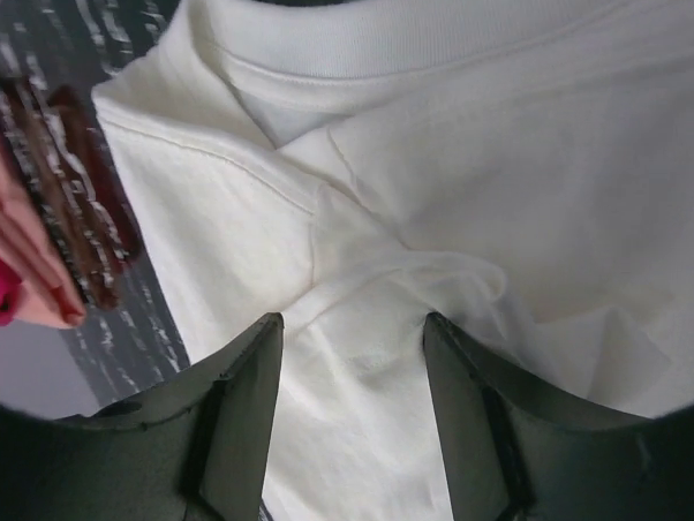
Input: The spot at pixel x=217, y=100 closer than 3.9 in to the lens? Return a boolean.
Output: false
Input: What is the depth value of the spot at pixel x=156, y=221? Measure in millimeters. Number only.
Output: 201
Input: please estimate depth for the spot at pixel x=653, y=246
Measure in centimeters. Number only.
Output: 9.6
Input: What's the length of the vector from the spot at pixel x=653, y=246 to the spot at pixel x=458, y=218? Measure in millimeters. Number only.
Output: 46
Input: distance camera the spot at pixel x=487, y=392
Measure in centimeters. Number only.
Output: 8.2
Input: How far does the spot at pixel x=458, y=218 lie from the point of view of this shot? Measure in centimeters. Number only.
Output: 12.3
